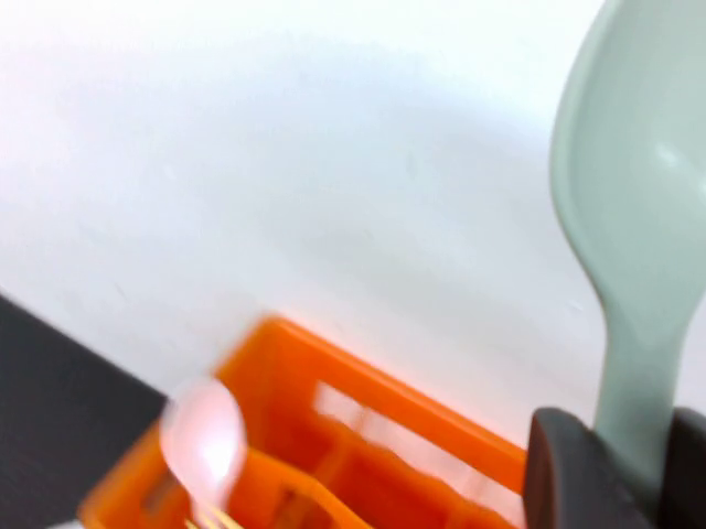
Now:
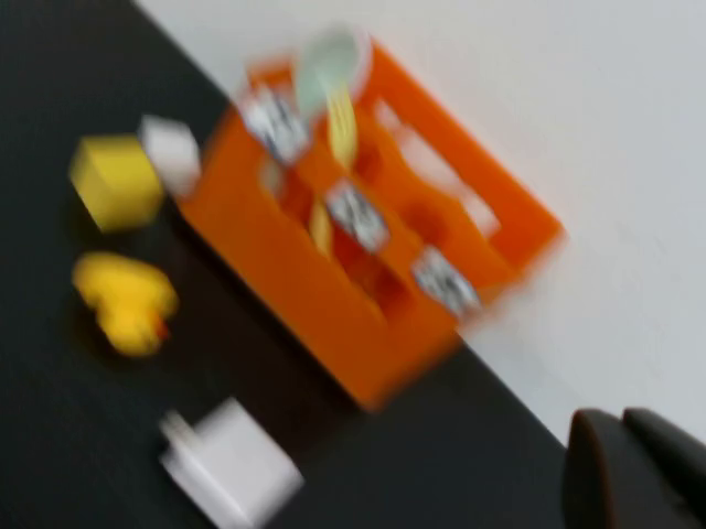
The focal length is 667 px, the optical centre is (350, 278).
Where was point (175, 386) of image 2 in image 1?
out of view
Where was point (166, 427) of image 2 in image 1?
out of view
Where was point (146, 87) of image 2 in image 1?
[59, 455]
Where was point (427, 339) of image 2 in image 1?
out of view
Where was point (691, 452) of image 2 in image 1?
on the gripper
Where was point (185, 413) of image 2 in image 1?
out of view
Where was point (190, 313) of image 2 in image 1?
out of view
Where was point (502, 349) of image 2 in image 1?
out of view
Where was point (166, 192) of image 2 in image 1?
out of view
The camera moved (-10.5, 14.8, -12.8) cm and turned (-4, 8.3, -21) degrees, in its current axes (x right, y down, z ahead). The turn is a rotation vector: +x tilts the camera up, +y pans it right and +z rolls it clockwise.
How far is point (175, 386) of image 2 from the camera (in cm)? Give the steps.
Match in image 1: out of view, so can't triangulate
Estimated depth ~ 39.2 cm
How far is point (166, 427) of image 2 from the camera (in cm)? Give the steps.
Match in image 1: out of view, so can't triangulate
Estimated depth ~ 37.5 cm
